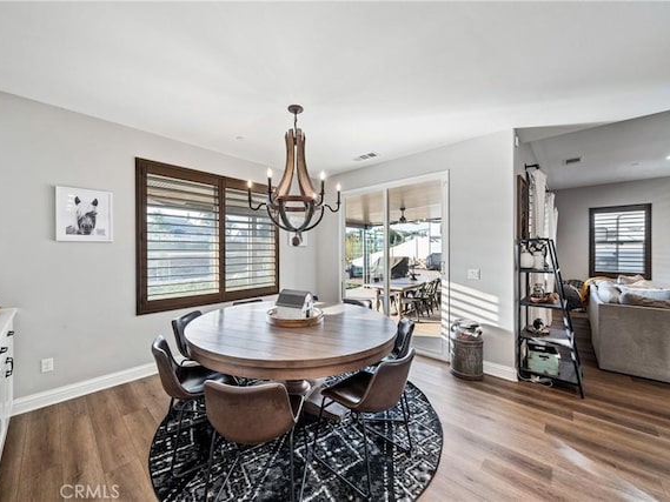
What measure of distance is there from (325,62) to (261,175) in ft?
8.49

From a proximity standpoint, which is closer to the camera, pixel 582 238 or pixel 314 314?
pixel 314 314

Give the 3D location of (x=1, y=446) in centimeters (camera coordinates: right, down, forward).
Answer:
(-214, 125, 184)

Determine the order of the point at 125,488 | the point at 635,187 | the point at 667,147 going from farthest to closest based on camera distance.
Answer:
the point at 635,187
the point at 667,147
the point at 125,488

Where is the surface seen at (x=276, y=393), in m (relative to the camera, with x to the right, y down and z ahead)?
(-0.28, 0.69, 1.40)

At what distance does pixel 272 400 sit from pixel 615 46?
3.01 meters

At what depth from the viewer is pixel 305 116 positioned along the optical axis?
2923 mm

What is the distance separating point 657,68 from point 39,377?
222 inches

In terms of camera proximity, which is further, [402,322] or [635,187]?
[635,187]

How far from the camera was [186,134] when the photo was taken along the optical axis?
336 cm

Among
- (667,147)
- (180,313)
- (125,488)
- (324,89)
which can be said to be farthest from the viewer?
(667,147)

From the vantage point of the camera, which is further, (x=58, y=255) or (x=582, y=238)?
(x=582, y=238)

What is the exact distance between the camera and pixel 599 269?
665 cm

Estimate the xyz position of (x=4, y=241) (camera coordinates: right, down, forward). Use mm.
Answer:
(-2797, -79, 2424)

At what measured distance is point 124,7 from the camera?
1596mm

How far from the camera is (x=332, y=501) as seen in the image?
1615mm

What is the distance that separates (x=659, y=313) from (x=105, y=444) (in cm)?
518

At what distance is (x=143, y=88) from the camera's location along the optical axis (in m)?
2.40

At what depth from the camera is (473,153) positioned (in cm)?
350

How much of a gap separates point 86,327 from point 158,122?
221cm

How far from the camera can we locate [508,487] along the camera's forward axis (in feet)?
5.67

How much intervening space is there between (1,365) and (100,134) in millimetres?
2233

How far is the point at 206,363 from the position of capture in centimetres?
174
